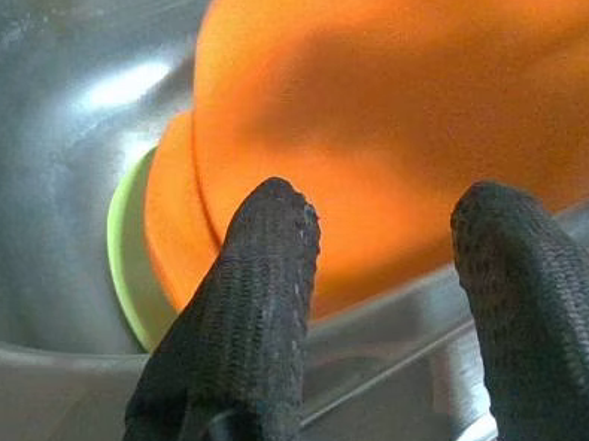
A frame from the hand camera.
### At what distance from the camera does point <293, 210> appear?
9.2 centimetres

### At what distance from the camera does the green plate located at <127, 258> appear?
33.4 centimetres

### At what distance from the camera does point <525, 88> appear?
20.7 centimetres

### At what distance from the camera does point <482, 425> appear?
11.0 centimetres

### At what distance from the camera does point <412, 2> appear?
24.8 centimetres

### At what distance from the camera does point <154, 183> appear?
30.3 centimetres

